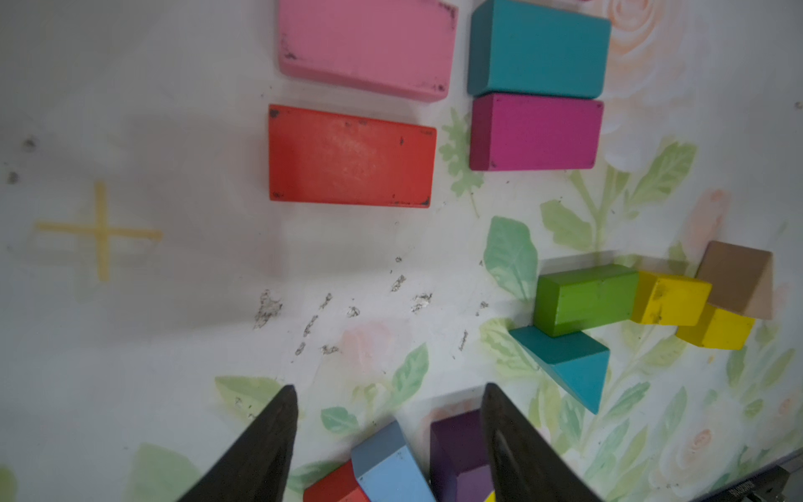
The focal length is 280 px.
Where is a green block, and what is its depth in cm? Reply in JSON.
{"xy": [584, 298], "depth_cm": 15.5}
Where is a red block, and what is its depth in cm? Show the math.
Position in the image: (341, 159)
Edges: (269, 152), (433, 169)
Size in the image = √((433 − 269)² + (169 − 152)²) = 165 px
Actual size ≈ 6.0 cm
Distance from the camera = focal length × actual size / size in the image = 280 × 6.0 / 165 = 10.2 cm
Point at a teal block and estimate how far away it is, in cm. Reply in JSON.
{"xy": [536, 49], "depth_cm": 11.4}
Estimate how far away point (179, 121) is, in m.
0.096
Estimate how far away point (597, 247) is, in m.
0.169
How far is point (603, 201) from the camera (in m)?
0.162
